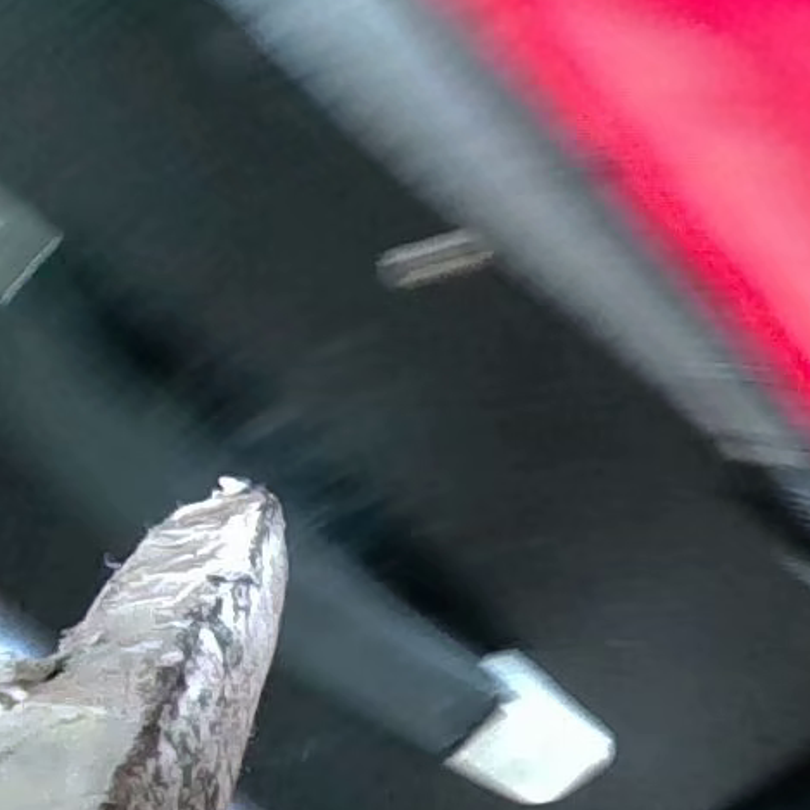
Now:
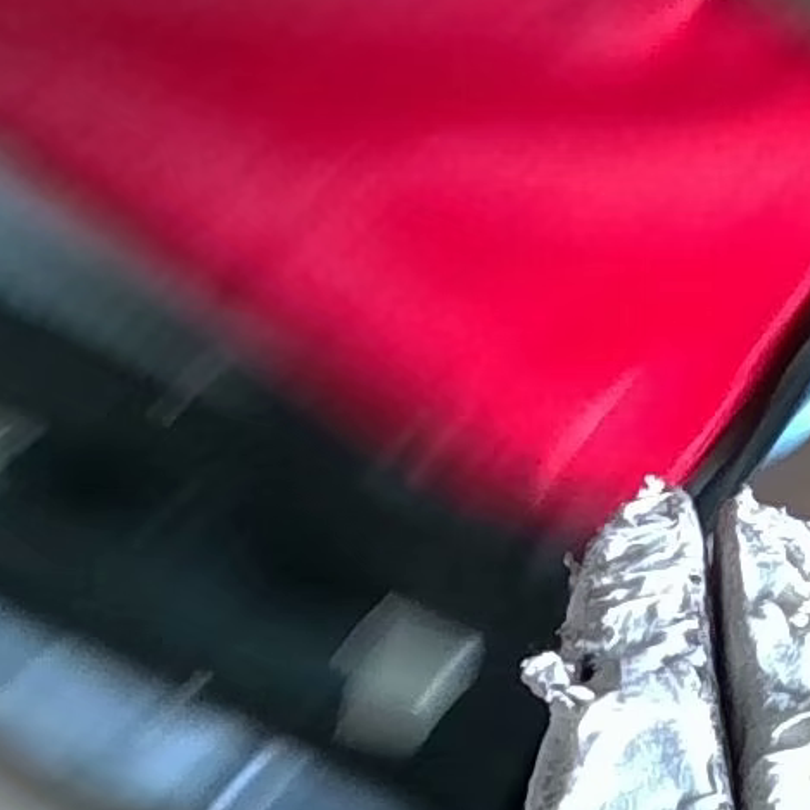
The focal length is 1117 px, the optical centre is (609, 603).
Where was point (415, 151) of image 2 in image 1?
out of view
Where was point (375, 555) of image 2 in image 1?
[567, 575]
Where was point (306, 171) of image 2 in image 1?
[712, 25]
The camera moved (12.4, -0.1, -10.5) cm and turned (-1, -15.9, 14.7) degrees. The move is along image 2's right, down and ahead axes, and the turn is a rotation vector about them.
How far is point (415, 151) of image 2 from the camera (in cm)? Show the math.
Same point in image 1: out of view, so can't triangulate
Depth by eye ≈ 30.0 cm
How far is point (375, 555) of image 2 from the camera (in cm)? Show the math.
Same point in image 1: (567, 575)
Lens distortion: small
Corrected for the turn = (567, 575) rotated by (1, 15.9, -14.7) degrees = (870, 526)
Disparity in x = 870 − 375 = 495 px
Pixels from centre = 870 − 609 = 261 px
Depth = (focal length × move right − pixels from centre × move ahead) ÷ disparity = (1117 × 12.4 − 261 × (-10.5)) ÷ 495 = (13850.8 − (-2740.5)) ÷ 495 = 16591.3 ÷ 495 = 33.5 cm
